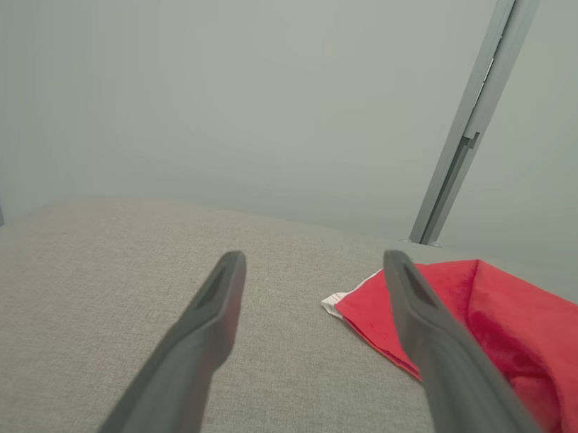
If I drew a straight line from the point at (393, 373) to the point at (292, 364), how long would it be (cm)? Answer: 7.5 centimeters
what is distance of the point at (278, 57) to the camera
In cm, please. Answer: 65.1 centimeters
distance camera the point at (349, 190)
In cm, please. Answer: 75.0 centimeters
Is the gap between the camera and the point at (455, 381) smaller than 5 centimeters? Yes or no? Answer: No
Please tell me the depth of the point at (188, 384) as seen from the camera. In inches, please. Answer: 2.6 inches
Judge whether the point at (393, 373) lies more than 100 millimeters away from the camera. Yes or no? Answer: Yes
